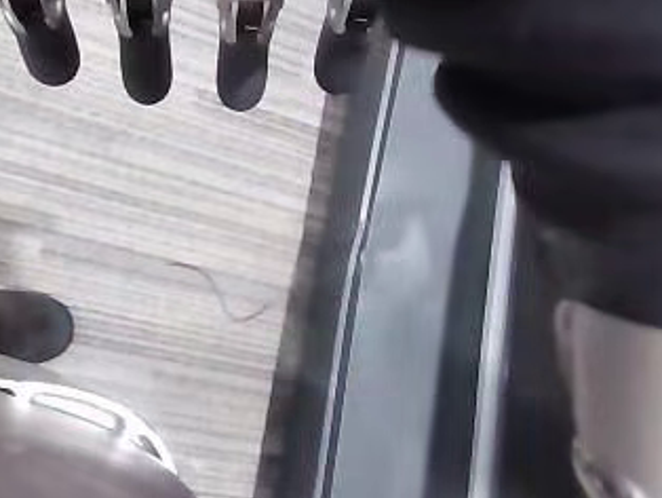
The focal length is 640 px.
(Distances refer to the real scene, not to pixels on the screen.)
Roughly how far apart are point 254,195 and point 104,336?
0.206 metres

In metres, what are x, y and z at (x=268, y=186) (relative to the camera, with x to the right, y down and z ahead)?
(-0.064, -0.064, 0.661)

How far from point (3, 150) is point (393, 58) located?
0.363 m

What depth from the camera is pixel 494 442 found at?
23.57 inches

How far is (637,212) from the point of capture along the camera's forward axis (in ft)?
0.226

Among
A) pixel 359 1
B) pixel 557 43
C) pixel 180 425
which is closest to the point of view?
pixel 557 43

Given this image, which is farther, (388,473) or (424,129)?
(424,129)

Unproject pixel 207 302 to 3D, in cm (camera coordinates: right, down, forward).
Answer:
(-12.0, 5.3, 62.1)

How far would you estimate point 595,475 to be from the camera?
0.092m

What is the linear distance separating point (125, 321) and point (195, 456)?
14.6 cm

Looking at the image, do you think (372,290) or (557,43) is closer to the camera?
(557,43)

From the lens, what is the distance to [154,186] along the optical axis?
1.985 feet

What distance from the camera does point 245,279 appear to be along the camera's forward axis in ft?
2.106

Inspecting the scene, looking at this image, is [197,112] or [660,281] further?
[197,112]

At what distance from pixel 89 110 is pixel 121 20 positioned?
18.04 inches

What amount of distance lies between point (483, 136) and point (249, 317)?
580 mm

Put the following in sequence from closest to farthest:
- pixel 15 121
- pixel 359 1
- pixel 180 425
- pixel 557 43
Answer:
pixel 557 43 < pixel 359 1 < pixel 15 121 < pixel 180 425

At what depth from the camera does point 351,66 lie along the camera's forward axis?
17.3 centimetres

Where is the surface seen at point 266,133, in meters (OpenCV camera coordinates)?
(-0.066, -0.119, 0.664)

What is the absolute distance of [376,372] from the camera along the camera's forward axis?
55.4 centimetres

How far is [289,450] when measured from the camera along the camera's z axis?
24.77 inches

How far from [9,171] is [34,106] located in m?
0.065

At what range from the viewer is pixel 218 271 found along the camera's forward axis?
2.063 ft
